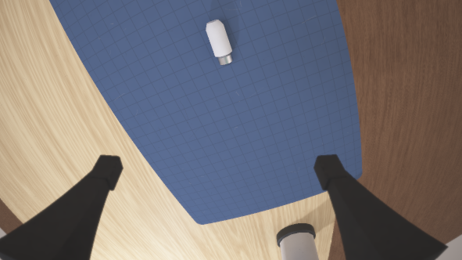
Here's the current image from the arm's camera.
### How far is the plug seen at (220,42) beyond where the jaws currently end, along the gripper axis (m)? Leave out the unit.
0.195

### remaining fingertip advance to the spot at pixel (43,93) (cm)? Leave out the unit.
22.7

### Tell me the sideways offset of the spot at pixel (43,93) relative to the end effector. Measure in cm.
left 29.2

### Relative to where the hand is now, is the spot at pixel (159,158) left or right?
left

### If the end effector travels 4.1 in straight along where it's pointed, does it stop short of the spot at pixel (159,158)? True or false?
true

